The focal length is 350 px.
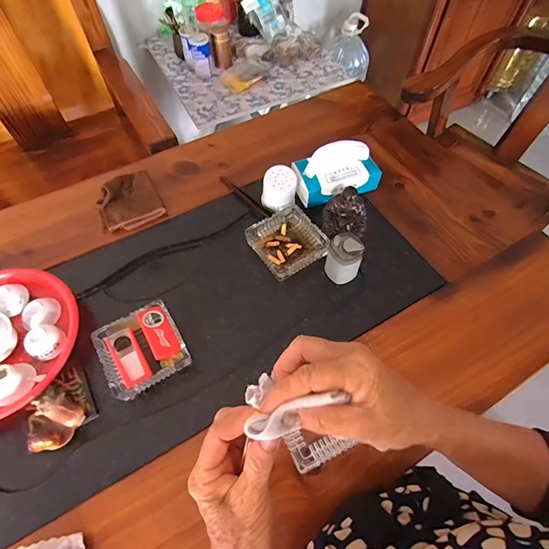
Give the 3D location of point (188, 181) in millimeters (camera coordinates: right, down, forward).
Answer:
(-184, -199, 758)

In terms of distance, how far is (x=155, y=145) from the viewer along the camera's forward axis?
37.12 inches

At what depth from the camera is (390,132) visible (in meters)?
0.84

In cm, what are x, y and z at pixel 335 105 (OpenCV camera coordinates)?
(15.2, -42.3, 88.7)

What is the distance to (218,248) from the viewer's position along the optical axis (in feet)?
2.25

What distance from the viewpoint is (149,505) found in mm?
473

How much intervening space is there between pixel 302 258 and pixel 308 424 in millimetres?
419

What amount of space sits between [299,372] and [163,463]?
358mm

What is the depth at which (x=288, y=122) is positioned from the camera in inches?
35.32

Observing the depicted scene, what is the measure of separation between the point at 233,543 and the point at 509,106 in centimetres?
242.2

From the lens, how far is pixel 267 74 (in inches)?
48.14

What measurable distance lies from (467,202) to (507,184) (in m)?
0.68

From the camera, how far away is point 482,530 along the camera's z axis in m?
0.25

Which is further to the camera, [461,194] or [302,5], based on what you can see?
[302,5]

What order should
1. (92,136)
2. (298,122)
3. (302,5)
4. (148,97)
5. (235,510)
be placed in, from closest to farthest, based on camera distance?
(235,510)
(298,122)
(148,97)
(92,136)
(302,5)

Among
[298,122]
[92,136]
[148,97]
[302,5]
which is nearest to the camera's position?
[298,122]

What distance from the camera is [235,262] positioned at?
0.67m

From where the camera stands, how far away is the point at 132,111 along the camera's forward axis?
104.6 centimetres

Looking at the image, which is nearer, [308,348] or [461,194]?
[308,348]

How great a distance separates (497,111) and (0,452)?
2487 mm

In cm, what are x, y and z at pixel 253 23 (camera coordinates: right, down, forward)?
(-7.6, -90.9, 128.3)

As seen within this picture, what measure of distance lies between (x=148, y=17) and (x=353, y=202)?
48.55 inches

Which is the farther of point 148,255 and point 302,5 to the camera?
point 302,5
